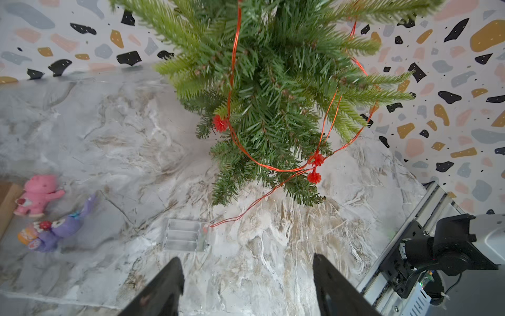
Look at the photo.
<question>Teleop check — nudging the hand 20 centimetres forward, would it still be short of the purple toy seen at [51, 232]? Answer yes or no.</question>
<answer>No</answer>
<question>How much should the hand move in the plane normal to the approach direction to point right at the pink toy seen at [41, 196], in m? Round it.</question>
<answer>Left: 0.34 metres; down: 0.08 metres</answer>
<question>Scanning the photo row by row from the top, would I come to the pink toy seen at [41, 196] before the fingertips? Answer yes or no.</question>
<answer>Yes</answer>
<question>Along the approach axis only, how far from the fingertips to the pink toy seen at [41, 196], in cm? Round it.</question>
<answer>Approx. 17 centimetres</answer>
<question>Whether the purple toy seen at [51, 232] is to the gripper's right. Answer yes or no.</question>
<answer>No</answer>
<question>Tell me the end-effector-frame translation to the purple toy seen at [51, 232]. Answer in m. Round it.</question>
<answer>Left: 0.30 metres; down: 0.12 metres; forward: 0.13 metres</answer>
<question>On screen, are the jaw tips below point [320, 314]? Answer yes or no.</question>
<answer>No</answer>
